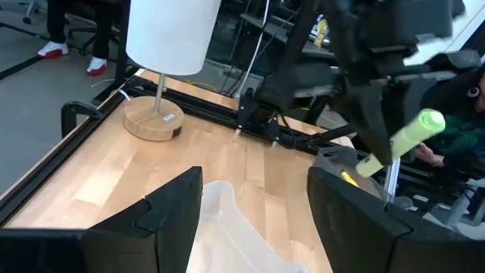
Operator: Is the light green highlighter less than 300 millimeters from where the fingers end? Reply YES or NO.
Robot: YES
